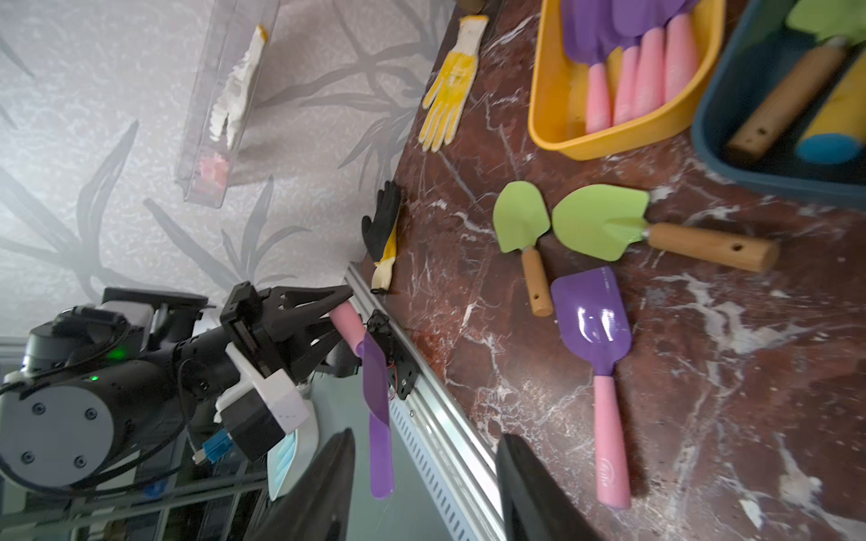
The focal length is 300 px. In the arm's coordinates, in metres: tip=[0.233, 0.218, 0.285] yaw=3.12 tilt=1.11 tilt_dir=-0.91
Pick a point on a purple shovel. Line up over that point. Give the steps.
Purple shovel: pixel (587, 303)
Spot straight below the gripper: (683, 403)
Offset right in the picture ≈ -0.059 m
Offset up in the picture ≈ 0.090 m
Picture right, in the arm's axes = (cos(yaw), sin(yaw)) = (cos(3.12), sin(3.12)) = (-1.000, 0.022)
Picture up, in the arm's axes = (-sin(yaw), cos(yaw)) = (-0.022, -1.000)
Move = offset right × picture right + offset up × picture up = -0.059 × (-1.000, 0.022) + 0.090 × (-0.022, -1.000) = (0.057, -0.091) m
Goal = tip + move = (0.233, 0.218) + (0.057, -0.091) = (0.290, 0.127) m
Length of the move = √(0.057² + (-0.091)²) = 0.107 m
Lined up before the move (within 0.02 m)? 0.107 ≥ 0.02, so no
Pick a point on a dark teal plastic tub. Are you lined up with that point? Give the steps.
Dark teal plastic tub: pixel (765, 49)
Spot straight below the gripper: (683, 403)
Offset right in the picture ≈ 0.106 m
Offset up in the picture ≈ 0.249 m
Picture right, in the arm's axes = (cos(yaw), sin(yaw)) = (cos(3.12), sin(3.12)) = (-1.000, 0.022)
Picture up, in the arm's axes = (-sin(yaw), cos(yaw)) = (-0.022, -1.000)
Move = offset right × picture right + offset up × picture up = 0.106 × (-1.000, 0.022) + 0.249 × (-0.022, -1.000) = (-0.111, -0.247) m
Goal = tip + move = (0.233, 0.218) + (-0.111, -0.247) = (0.122, -0.029) m
Length of the move = √((-0.111)² + (-0.247)²) = 0.271 m
Lined up (within 0.02 m)? 0.271 ≥ 0.02, so no
